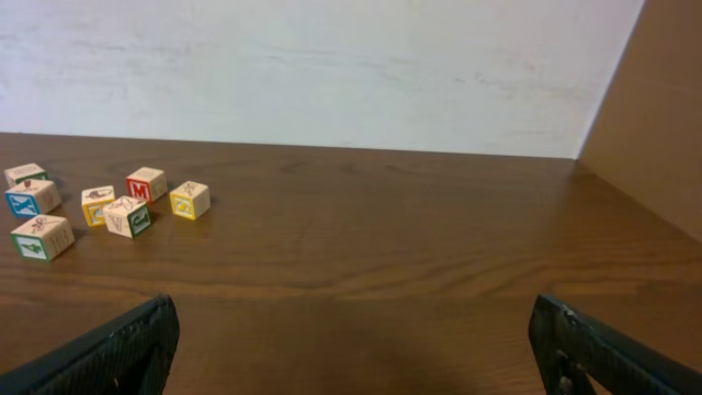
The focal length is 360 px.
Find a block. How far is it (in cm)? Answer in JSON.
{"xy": [42, 237], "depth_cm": 31.5}
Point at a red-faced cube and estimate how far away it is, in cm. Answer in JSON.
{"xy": [147, 187], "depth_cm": 41.3}
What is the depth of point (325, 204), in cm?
46.3
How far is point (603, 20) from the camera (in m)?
0.57
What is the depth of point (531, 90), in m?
0.62
